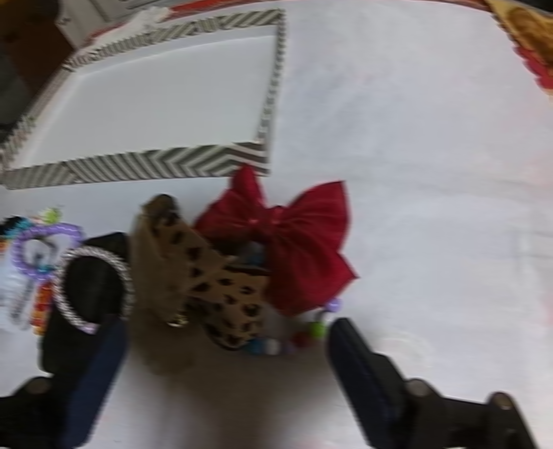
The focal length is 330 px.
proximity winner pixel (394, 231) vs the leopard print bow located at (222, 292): The leopard print bow located at (222, 292)
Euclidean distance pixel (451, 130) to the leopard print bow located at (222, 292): 0.228 meters
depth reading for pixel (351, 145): 0.245 meters
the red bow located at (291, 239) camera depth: 0.190 meters
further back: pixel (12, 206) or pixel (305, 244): Pixel (12, 206)
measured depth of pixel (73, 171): 0.251 meters
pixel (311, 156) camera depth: 0.245 meters
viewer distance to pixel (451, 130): 0.241 meters
